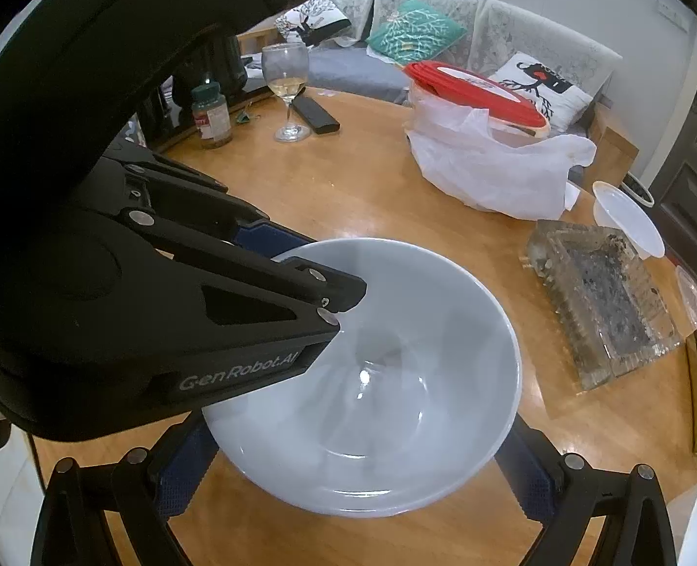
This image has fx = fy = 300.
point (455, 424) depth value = 10.2 centimetres
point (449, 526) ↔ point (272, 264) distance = 17.2 centimetres
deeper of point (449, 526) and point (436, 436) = Point (449, 526)
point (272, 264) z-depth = 8.4 centimetres
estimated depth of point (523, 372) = 18.5 centimetres
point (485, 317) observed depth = 11.1 centimetres
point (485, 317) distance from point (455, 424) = 4.5 centimetres
